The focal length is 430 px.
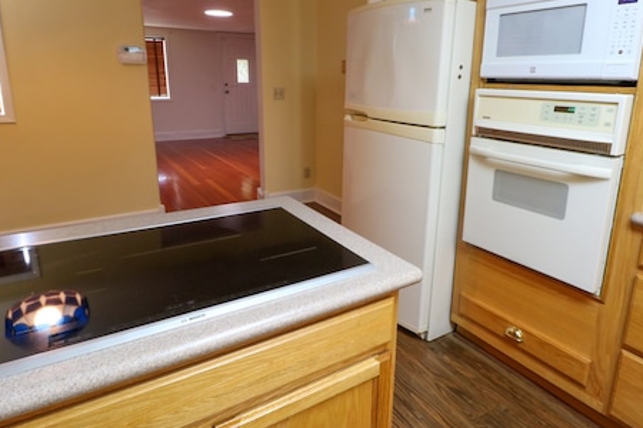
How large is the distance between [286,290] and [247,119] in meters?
8.44

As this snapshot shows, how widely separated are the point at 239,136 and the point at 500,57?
7503mm

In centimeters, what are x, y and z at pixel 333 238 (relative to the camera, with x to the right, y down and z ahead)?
(4, 7, 115)

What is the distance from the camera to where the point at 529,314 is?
5.97ft

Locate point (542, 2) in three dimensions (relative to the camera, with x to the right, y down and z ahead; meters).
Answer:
(0.83, -0.79, 1.50)

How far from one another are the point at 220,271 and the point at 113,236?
0.41 m

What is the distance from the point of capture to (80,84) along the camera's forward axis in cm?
330

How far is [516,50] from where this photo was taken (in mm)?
1634

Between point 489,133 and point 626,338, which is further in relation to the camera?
point 489,133

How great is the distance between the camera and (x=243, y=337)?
2.51 ft

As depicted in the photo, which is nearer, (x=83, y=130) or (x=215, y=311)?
(x=215, y=311)

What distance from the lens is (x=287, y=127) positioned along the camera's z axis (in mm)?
4276

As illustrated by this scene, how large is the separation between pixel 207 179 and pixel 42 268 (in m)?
4.50

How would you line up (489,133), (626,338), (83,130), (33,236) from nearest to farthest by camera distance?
(33,236) < (626,338) < (489,133) < (83,130)

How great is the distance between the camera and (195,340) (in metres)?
0.74

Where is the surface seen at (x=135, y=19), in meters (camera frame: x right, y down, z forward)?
(-1.42, -1.50, 3.32)

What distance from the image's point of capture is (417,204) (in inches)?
79.6

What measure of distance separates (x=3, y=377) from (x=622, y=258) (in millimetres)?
1707

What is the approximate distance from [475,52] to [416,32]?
273 mm

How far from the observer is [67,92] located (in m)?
3.28

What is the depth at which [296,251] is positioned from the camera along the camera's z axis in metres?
1.08

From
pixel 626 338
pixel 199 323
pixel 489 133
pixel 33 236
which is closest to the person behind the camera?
pixel 199 323

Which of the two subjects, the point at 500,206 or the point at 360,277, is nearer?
the point at 360,277
